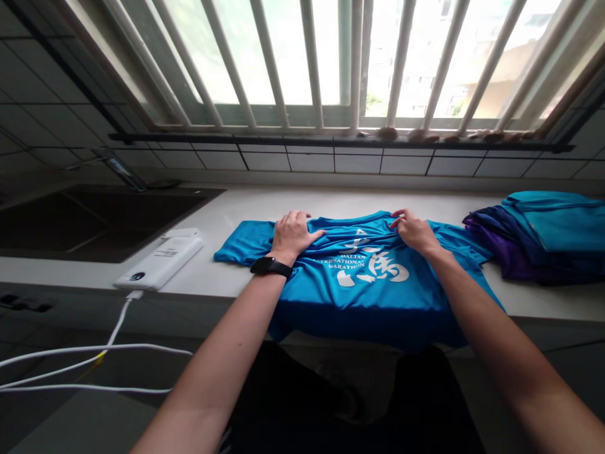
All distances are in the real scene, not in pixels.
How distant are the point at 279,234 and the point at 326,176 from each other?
0.405 meters

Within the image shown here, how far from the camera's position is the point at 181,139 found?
72.0cm

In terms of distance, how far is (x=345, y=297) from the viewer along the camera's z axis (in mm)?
316

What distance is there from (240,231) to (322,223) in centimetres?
20.0

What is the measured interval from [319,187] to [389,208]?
0.283m

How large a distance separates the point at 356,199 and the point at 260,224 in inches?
12.77

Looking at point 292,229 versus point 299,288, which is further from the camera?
point 292,229

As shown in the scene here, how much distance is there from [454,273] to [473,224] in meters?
0.205

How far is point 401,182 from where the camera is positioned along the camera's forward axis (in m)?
0.632

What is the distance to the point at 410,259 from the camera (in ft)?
1.175

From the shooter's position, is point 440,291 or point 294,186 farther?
point 294,186

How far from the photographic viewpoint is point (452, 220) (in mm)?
469

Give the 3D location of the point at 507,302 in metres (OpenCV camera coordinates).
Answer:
(0.329, 0.162, 0.250)

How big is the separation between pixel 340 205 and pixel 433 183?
33.1cm

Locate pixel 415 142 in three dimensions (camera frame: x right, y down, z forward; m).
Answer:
(0.315, -0.318, 0.512)

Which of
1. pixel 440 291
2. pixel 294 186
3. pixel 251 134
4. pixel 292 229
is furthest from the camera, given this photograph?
pixel 294 186

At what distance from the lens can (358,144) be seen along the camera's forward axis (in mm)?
569

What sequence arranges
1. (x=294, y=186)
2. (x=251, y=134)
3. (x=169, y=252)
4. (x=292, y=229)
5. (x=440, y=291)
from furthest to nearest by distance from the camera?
(x=294, y=186) → (x=251, y=134) → (x=169, y=252) → (x=292, y=229) → (x=440, y=291)

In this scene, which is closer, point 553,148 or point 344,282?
point 344,282

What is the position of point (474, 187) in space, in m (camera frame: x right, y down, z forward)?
(0.576, -0.181, 0.567)

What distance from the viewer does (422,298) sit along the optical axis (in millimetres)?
285

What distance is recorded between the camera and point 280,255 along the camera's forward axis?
1.204 feet

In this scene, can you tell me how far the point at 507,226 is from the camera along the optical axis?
0.317m
